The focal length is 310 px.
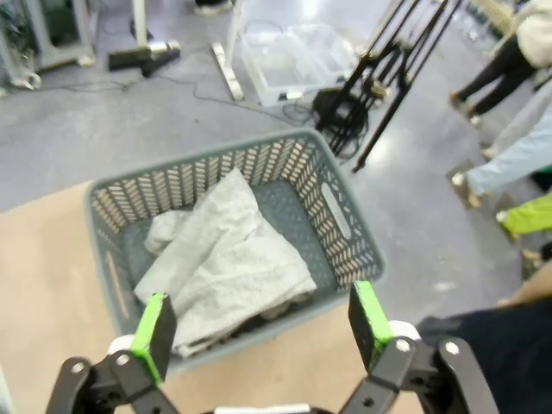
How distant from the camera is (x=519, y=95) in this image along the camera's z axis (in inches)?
109.88

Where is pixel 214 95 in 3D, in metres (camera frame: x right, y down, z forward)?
(-0.352, -0.681, 1.683)

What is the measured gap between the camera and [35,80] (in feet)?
4.623

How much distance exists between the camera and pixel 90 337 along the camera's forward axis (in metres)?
0.356

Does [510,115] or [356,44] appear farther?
[510,115]

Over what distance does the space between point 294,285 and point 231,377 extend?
0.514ft

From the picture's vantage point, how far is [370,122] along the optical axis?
1.869 metres

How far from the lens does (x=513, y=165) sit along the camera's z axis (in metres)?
1.368

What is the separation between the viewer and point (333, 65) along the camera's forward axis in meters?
1.961

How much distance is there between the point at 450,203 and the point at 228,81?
152.7 cm

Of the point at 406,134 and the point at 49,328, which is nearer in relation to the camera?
the point at 49,328

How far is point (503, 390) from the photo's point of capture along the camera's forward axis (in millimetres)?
371

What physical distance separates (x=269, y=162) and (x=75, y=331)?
0.369 metres

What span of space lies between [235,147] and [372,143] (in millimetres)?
1202

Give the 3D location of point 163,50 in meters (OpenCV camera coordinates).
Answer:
(-0.703, -1.027, 1.691)

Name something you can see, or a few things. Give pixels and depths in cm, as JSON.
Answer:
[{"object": "grey basket", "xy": [341, 216], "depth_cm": 40.5}]

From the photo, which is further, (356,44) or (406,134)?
(356,44)

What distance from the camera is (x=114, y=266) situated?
0.336m
